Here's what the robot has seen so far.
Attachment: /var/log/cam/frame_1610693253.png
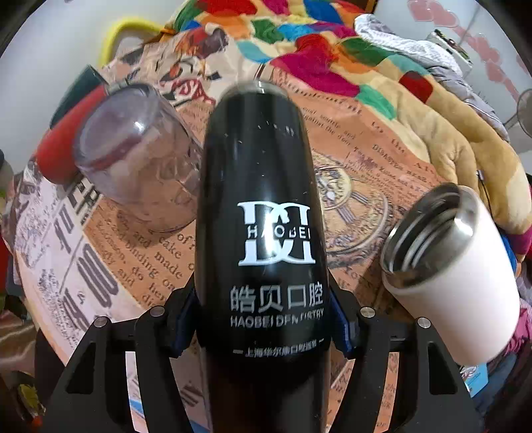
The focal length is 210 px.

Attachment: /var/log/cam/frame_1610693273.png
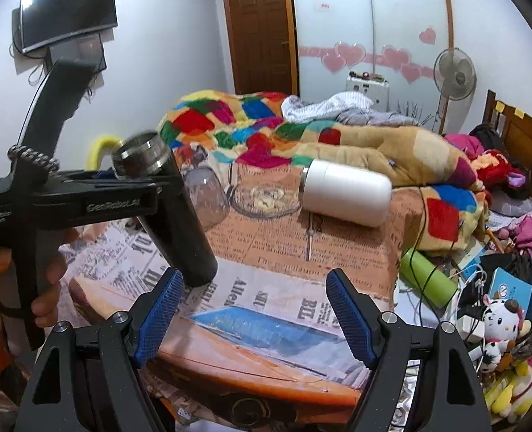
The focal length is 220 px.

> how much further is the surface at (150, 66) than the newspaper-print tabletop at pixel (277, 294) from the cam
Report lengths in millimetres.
The gap is 1068 mm.
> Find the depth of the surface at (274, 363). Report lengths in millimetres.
214 mm from the camera.
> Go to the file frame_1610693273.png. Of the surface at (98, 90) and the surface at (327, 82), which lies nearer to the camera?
Going with the surface at (98, 90).
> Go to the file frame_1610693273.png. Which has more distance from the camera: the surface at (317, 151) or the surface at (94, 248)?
The surface at (317, 151), I'd say.
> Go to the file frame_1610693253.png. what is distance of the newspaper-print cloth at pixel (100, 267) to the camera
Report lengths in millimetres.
It's 147 mm away.
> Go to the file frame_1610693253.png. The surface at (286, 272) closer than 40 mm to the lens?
No
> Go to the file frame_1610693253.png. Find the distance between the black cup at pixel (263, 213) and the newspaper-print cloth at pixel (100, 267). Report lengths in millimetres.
~172 mm
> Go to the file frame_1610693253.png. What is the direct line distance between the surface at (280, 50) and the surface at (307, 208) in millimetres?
Close to 495 mm.
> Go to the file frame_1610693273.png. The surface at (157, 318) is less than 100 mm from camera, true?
Yes
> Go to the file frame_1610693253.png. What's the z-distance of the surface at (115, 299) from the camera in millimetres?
Its depth is about 141 mm.
